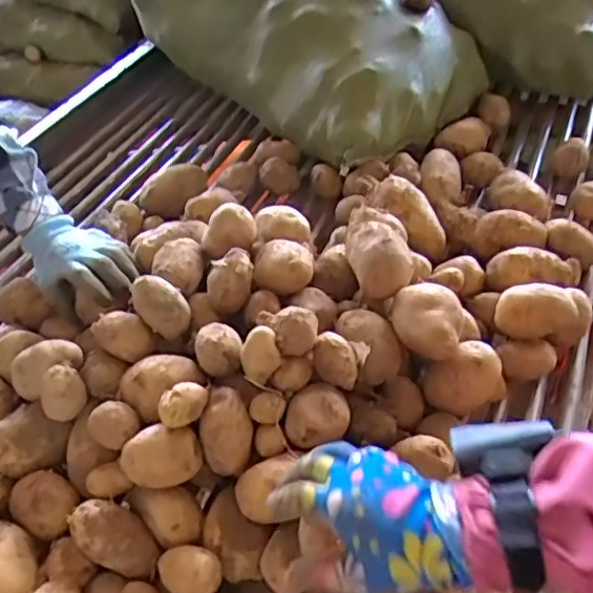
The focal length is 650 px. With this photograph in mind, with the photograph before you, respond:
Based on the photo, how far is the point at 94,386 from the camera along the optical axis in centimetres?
66.8

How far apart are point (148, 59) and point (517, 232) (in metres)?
0.849

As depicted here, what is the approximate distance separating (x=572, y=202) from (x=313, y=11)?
1.756ft

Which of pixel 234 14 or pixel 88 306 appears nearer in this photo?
pixel 88 306

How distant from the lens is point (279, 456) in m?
0.580

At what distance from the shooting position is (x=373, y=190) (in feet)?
2.973

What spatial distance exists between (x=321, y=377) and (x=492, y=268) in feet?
0.940

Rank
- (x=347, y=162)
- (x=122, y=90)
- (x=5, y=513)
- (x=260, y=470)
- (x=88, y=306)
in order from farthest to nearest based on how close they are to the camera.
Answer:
(x=122, y=90) > (x=347, y=162) > (x=88, y=306) > (x=5, y=513) > (x=260, y=470)

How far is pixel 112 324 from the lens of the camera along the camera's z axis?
2.171ft

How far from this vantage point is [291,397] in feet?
1.982

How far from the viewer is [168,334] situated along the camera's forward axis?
67.3cm

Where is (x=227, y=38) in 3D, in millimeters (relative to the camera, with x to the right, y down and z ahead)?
(-129, -482, 1206)

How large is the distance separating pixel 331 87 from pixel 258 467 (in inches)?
26.23

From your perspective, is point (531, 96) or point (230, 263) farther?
point (531, 96)

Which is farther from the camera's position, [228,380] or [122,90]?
[122,90]

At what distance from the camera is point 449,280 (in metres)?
0.748

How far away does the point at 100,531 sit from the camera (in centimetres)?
55.0

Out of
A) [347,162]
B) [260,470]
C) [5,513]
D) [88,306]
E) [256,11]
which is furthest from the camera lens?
[256,11]

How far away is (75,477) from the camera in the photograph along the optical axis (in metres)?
0.624

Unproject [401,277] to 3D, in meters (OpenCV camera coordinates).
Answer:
(0.113, -0.020, 0.706)

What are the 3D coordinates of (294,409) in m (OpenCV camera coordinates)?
(-0.002, 0.102, 0.592)

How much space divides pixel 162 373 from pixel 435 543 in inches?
11.76

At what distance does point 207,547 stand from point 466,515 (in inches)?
9.66
